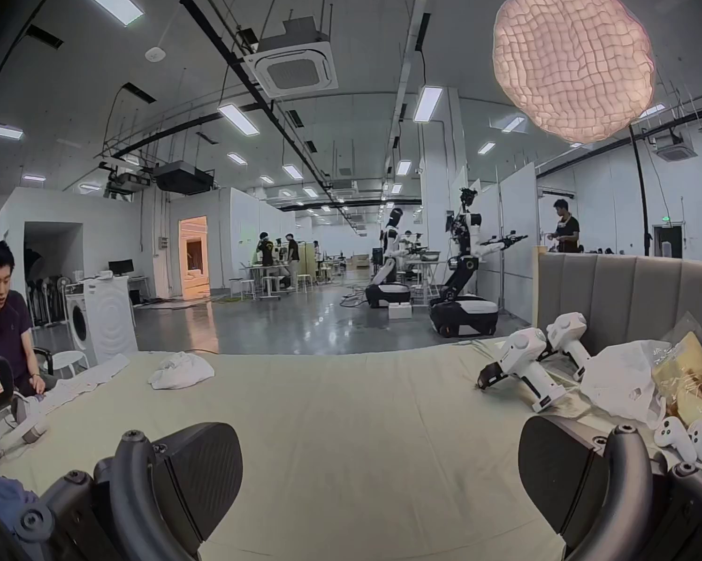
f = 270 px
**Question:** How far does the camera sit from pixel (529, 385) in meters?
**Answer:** Approx. 0.52 m.

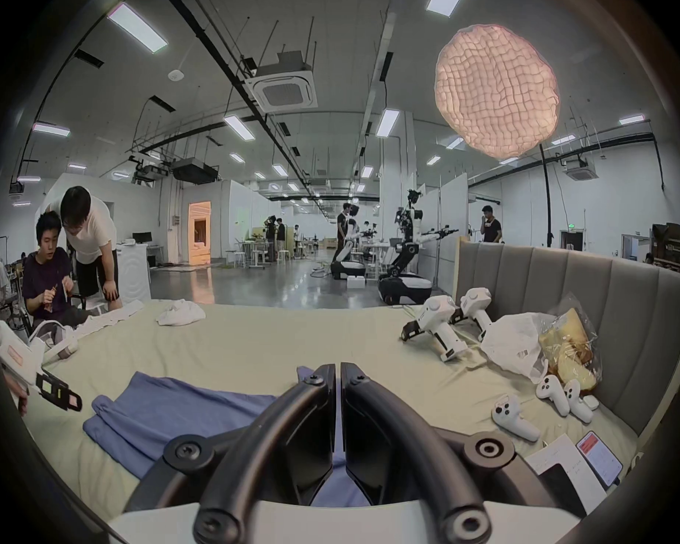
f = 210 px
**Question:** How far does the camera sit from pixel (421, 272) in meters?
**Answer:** Approx. 4.10 m.

